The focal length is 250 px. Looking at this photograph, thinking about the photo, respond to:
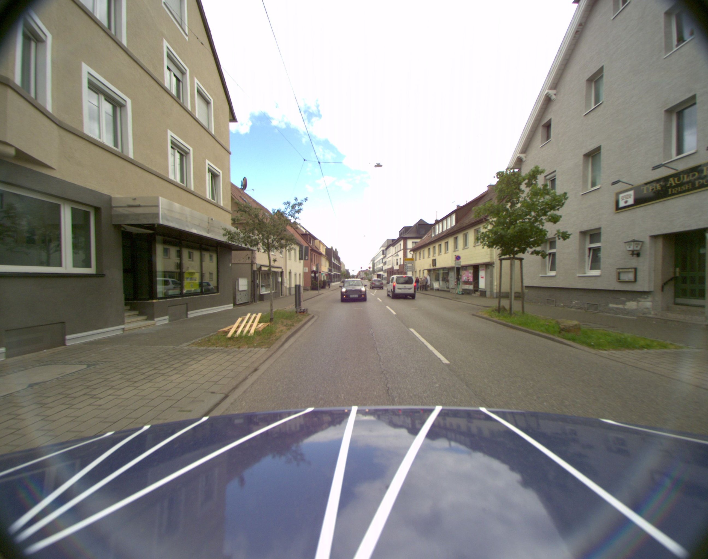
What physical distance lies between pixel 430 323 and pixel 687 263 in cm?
806

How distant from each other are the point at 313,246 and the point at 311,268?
16.5 feet

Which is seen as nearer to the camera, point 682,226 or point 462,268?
point 682,226

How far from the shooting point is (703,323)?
6772 millimetres

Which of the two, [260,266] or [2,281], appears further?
[260,266]

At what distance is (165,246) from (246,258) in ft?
18.7

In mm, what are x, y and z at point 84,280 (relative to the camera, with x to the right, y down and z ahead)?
(-6506, -41, 5968)

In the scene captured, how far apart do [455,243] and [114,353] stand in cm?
2448

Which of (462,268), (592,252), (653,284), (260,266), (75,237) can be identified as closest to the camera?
(75,237)

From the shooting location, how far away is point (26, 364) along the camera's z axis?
15.4ft

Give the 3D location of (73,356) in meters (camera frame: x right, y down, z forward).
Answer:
(-5.90, 1.54, 5.21)

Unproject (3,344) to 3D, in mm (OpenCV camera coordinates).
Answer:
(-6424, 1130, 4541)

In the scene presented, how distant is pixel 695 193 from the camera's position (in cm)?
680

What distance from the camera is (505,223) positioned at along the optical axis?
32.0 feet

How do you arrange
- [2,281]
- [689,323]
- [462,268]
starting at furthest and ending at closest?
1. [462,268]
2. [689,323]
3. [2,281]

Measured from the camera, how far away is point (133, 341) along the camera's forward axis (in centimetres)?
655

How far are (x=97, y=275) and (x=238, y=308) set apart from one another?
7.82m

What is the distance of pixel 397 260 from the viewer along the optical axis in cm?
5309

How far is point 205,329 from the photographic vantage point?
8155 millimetres

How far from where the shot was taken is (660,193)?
7642 mm

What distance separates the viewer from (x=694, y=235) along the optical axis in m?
7.23

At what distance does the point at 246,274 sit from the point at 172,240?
7165 millimetres

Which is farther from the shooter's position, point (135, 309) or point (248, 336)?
point (135, 309)
